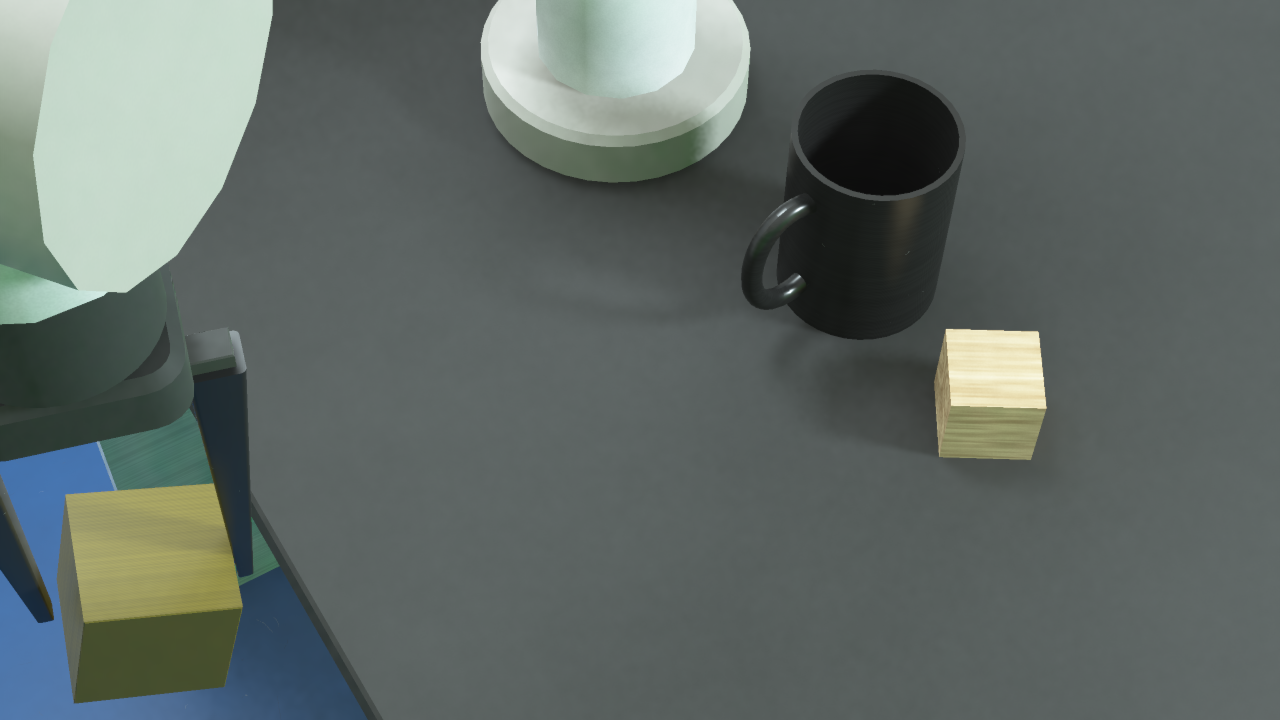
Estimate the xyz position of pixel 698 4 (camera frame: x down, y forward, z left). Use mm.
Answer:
(-186, 1078, -31)

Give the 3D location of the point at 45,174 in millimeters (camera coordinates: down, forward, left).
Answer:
(-40, 441, 127)

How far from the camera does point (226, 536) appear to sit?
70.1 centimetres

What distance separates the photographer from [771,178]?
1056mm

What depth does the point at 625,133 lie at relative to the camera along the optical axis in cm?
102.6

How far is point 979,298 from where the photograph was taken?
1.012 metres

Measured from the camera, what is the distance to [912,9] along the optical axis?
1126 millimetres

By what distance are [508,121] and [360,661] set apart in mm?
300

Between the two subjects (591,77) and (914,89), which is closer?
(914,89)

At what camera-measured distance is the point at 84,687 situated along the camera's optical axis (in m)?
0.697

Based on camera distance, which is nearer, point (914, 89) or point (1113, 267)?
point (914, 89)

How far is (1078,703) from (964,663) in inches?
2.00

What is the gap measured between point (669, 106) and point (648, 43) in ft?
0.125

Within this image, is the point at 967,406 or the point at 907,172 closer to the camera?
the point at 967,406

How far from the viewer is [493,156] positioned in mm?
1062

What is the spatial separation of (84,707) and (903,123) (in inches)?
40.08

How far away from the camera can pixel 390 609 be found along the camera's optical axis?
0.909 meters
